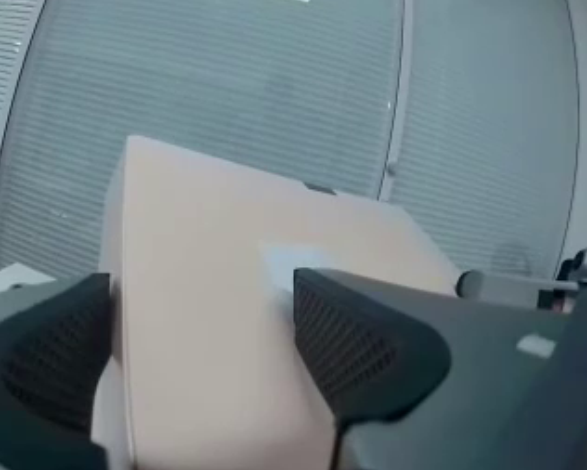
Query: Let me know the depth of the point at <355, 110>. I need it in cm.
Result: 73.9 cm.
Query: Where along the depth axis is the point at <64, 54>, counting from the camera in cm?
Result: 46.8 cm.
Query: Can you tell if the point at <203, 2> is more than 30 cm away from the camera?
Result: Yes.
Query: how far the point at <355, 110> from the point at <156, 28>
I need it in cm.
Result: 59.4 cm.
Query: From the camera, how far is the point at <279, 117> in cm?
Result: 68.7 cm.
